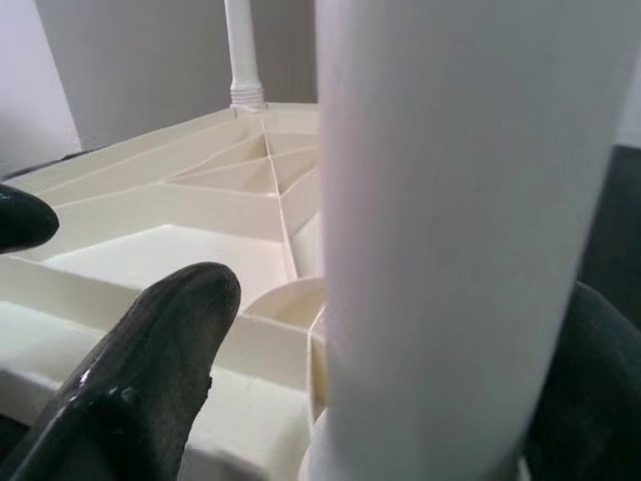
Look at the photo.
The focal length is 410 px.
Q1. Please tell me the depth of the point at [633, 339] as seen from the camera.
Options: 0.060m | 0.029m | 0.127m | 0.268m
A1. 0.060m

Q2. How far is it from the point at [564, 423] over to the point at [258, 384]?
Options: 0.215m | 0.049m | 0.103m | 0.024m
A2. 0.103m

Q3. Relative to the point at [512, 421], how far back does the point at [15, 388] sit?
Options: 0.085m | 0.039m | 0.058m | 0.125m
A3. 0.085m

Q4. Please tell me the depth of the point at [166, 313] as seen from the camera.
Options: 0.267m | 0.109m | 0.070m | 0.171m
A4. 0.070m

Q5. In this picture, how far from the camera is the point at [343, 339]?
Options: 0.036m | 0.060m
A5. 0.060m

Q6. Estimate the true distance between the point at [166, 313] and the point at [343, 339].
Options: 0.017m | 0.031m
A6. 0.031m

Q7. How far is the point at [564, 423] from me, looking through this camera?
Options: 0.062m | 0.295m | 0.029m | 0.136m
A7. 0.062m

